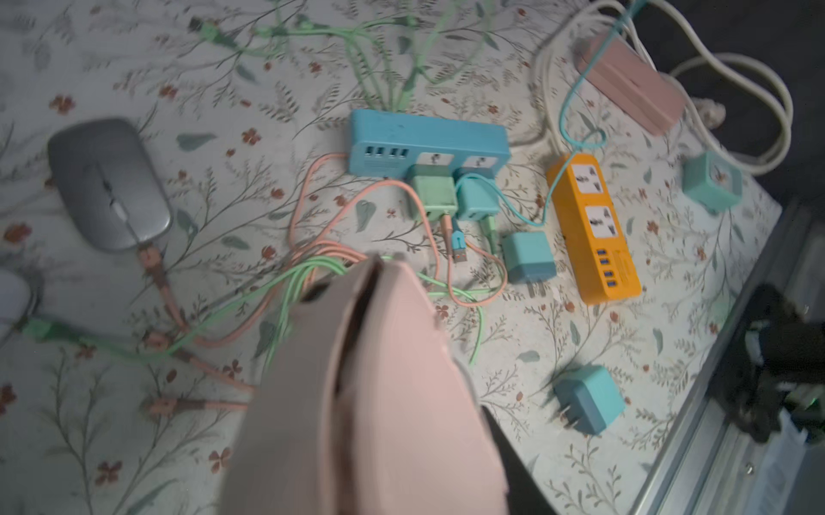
Question: Does the teal plug at (588, 394) have a width larger than 3.9cm?
(A) Yes
(B) No
Answer: A

Question: How far off is the teal plug at (588, 394) from the mouse at (107, 183)?
(A) 68.1cm
(B) 41.1cm
Answer: B

Question: Check which of the mouse at (107, 183) and the teal plug at (588, 394) is farther from the camera.
(A) the mouse
(B) the teal plug
Answer: B

